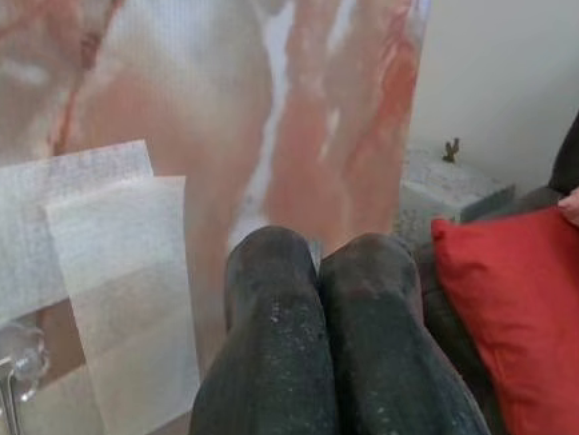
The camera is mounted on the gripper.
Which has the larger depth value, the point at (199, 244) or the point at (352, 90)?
the point at (352, 90)
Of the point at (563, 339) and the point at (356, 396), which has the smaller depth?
the point at (356, 396)
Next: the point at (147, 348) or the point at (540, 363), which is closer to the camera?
the point at (147, 348)
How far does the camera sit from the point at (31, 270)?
11.6 centimeters
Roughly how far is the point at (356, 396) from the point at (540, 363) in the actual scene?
84.8 centimeters
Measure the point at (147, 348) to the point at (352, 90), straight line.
10.6 centimeters
